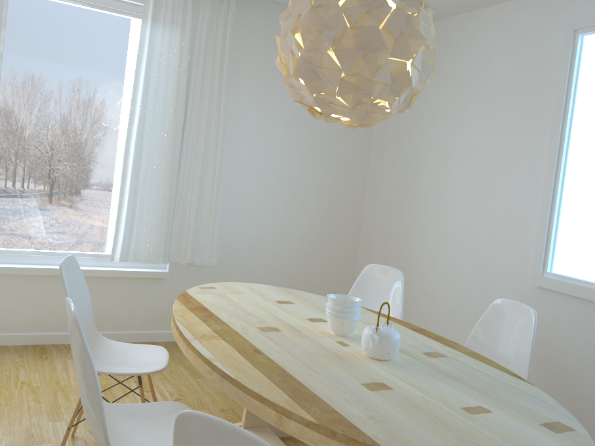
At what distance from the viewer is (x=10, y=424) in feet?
9.41

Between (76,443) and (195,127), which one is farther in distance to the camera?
(195,127)

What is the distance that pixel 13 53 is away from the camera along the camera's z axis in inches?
150

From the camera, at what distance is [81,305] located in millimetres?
2681

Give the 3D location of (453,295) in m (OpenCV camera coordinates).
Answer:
(1.10, 0.51, 4.14)

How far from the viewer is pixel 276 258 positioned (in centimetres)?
483

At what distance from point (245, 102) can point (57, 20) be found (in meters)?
1.46

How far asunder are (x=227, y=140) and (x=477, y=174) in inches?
73.8

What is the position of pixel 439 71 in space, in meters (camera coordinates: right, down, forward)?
(1.09, -1.16, 4.39)

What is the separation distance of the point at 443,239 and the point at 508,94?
43.9 inches

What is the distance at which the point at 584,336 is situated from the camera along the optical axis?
128 inches

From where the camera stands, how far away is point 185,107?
426cm

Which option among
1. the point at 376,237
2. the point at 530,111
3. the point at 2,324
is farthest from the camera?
the point at 376,237

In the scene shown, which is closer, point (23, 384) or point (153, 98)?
point (23, 384)

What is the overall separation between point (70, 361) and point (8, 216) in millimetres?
1067

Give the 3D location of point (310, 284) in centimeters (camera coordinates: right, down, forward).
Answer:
(11, 52, 501)

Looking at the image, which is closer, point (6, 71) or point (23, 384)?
point (23, 384)

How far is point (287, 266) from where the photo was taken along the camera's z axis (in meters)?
4.88

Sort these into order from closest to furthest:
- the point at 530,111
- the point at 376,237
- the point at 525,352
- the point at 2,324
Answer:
the point at 525,352, the point at 530,111, the point at 2,324, the point at 376,237

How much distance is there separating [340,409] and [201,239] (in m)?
2.88

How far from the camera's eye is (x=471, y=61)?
4.11 m

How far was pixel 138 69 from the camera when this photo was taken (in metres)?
4.09

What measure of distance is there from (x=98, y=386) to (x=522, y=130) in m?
3.01
